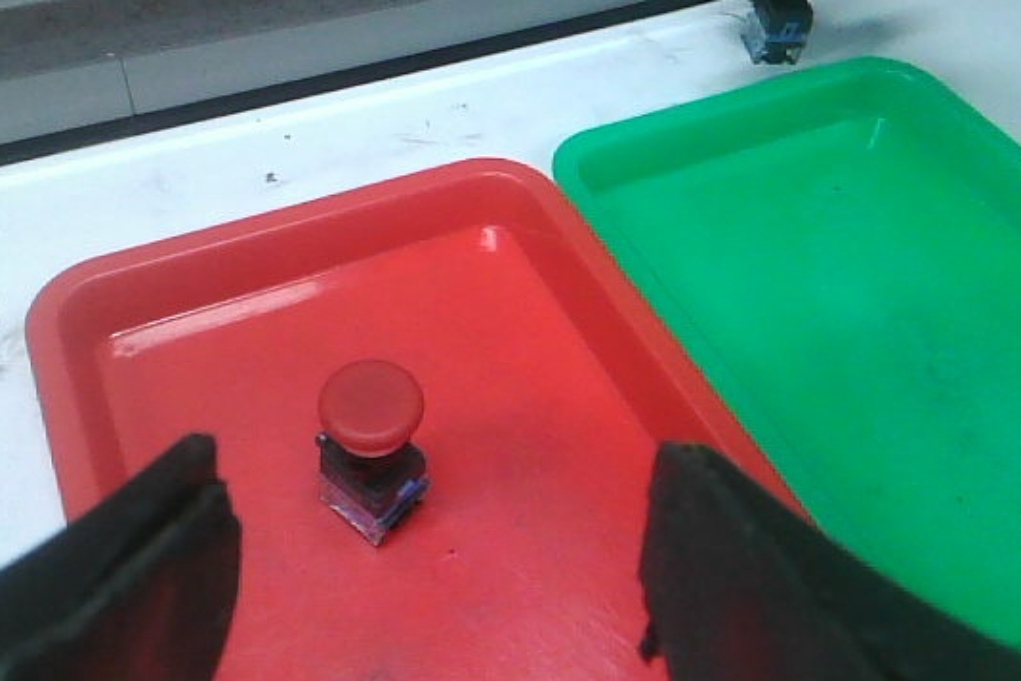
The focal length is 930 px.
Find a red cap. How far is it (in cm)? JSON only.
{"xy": [371, 403], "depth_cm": 33.4}
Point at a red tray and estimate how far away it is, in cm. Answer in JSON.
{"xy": [470, 641], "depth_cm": 35.6}
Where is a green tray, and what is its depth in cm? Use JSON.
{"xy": [842, 241], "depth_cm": 51.3}
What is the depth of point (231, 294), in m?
0.457
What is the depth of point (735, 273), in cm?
49.2
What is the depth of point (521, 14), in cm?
60.7
